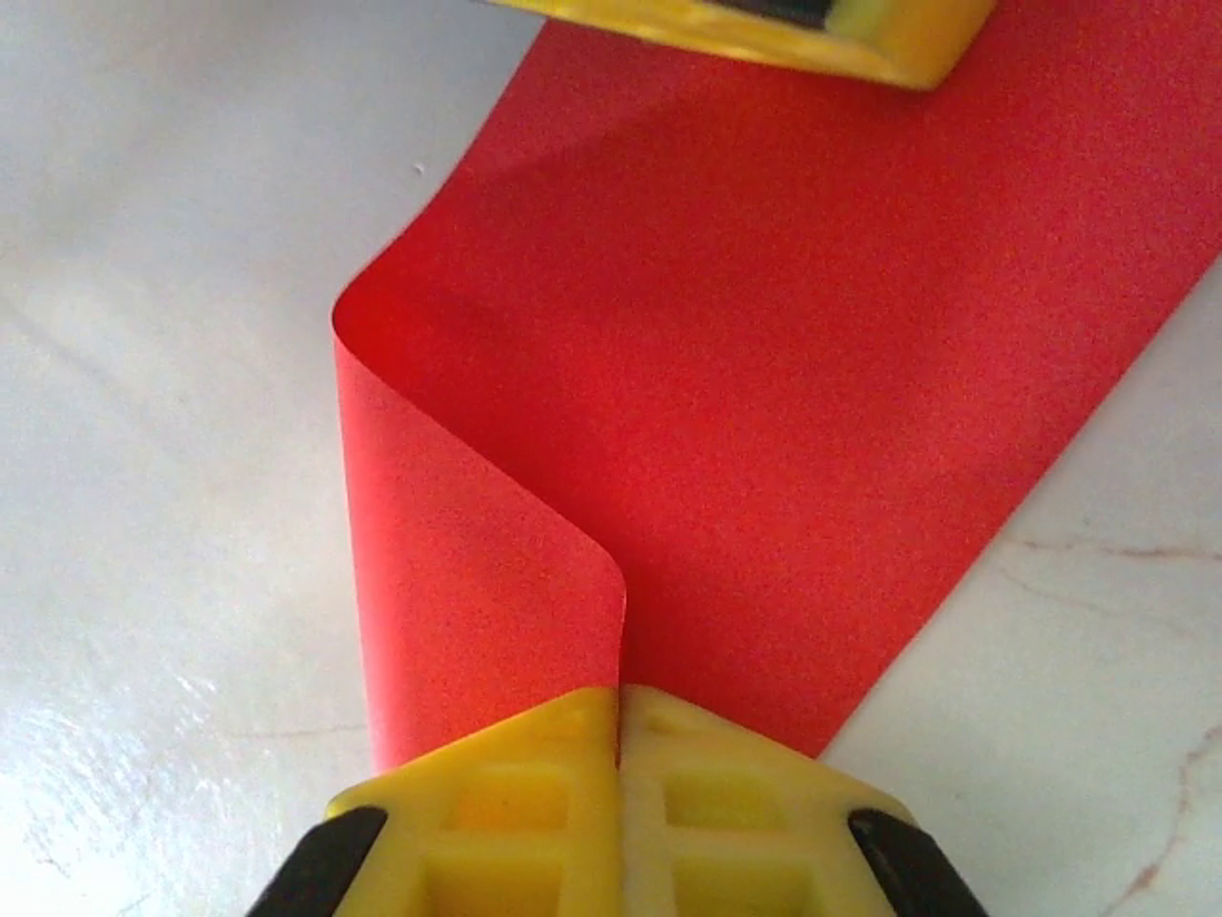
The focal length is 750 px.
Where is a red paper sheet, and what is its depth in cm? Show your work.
Location: (749, 329)
Edge pixels: (343, 406), (1125, 367)
Size in pixels = sqrt((1125 - 343)^2 + (406 - 367)^2) = 783 px
Real size: about 11.6 cm
Depth = focal length * real size / size in pixels = 750 * 11.6 / 783 = 11.1 cm
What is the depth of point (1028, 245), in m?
0.089
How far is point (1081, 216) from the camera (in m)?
0.086
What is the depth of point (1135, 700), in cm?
8.1
